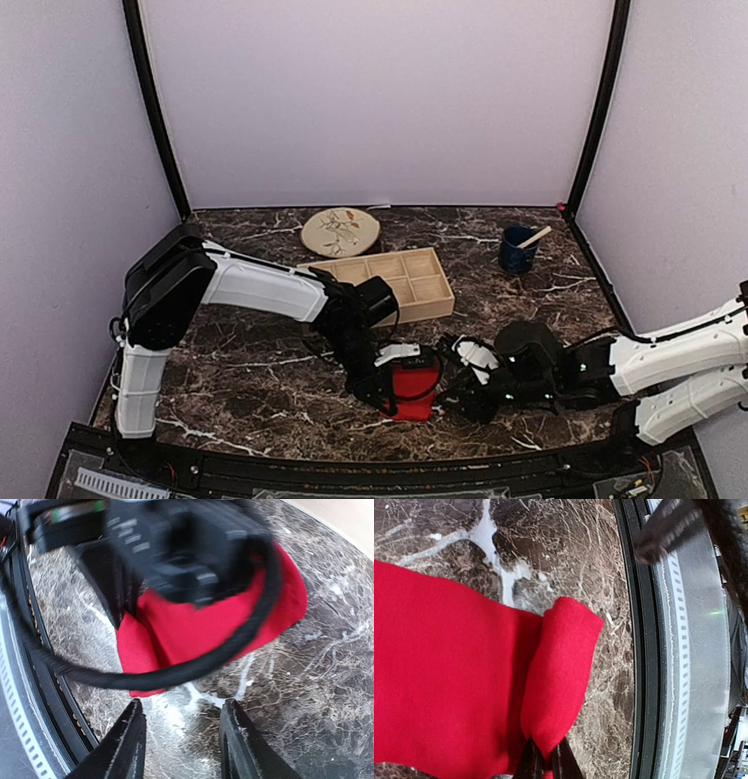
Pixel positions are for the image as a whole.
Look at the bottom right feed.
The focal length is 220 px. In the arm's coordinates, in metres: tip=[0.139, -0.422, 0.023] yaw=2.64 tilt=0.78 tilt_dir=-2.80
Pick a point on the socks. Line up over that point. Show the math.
Socks: at (441, 679)
Spot straight below the gripper: (534, 734)
Offset right in the picture ≈ -0.045 m
Offset up in the picture ≈ 0.031 m
Picture right, in the arm's axes = (cos(yaw), sin(yaw)) = (cos(2.64), sin(2.64)) = (-0.877, 0.481)
Picture up, in the arm's axes = (-sin(yaw), cos(yaw)) = (-0.481, -0.877)
Move = offset right * picture right + offset up * picture up = -0.045 * (-0.877, 0.481) + 0.031 * (-0.481, -0.877) = (0.025, -0.049) m
Goal = tip + move = (0.139, -0.422) + (0.025, -0.049) = (0.164, -0.471) m
Length of the move = sqrt(0.025^2 + (-0.049)^2) = 0.055 m
Lined up before the move (within 0.02 m)? 0.055 >= 0.02, so no
